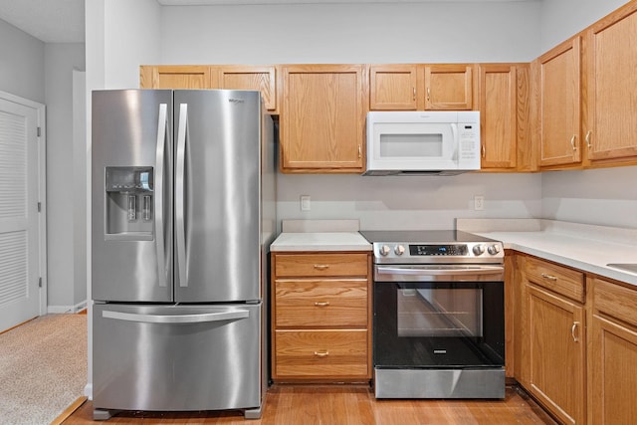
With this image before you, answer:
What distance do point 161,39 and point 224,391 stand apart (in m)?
2.59

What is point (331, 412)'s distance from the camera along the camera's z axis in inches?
89.1

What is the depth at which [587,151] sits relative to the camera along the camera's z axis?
2.24 meters

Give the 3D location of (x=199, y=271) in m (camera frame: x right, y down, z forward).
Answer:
(-0.61, 0.30, 2.14)

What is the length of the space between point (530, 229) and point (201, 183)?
2.45m

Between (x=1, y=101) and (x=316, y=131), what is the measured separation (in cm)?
281

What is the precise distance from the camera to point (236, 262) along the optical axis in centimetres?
216

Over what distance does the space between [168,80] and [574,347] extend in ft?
9.23

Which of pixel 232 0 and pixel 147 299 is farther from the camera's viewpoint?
pixel 232 0

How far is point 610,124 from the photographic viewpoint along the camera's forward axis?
6.75ft

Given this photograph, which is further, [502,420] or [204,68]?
[204,68]

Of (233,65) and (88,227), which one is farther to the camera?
(233,65)

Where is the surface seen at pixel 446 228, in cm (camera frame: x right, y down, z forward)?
(98, 12, 320)

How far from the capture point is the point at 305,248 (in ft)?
8.04

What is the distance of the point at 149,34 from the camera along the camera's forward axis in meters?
2.97

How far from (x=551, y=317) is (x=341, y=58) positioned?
2.26 meters

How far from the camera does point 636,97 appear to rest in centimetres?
188

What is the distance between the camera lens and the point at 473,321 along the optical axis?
2.42m

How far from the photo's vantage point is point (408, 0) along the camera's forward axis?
313 centimetres

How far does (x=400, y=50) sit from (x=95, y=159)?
2272 millimetres

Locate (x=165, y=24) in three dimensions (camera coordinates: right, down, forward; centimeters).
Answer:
(-117, -144, 319)
